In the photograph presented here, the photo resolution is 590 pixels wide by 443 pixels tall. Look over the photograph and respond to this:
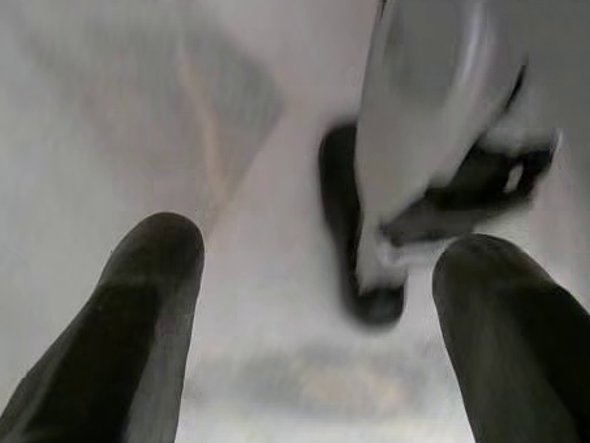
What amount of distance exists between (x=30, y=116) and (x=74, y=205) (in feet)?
0.325

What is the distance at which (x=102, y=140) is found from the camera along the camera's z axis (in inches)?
20.73

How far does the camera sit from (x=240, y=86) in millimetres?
526

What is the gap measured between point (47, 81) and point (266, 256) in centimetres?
28.1

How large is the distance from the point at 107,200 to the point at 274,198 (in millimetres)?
169

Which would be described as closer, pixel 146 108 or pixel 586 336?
pixel 586 336

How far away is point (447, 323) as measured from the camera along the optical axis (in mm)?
99

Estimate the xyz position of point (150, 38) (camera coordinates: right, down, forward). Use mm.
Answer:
(-143, -181, 522)

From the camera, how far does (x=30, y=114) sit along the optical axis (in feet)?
1.719

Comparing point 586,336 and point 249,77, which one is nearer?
point 586,336

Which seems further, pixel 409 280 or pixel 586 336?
pixel 409 280

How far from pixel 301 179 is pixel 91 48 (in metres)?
0.246

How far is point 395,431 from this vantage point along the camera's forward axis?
0.547m

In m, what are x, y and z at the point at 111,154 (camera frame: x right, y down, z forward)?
(-0.185, -0.067, 0.527)

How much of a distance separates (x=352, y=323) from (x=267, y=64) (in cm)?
27.5

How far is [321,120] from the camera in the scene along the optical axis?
0.530 metres

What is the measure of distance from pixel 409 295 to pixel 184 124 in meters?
0.286

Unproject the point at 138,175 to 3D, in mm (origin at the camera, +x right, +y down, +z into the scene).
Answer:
(-157, -46, 529)

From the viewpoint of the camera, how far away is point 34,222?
52.9 cm

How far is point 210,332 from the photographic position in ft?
1.761

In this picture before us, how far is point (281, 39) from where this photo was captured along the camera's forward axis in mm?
525
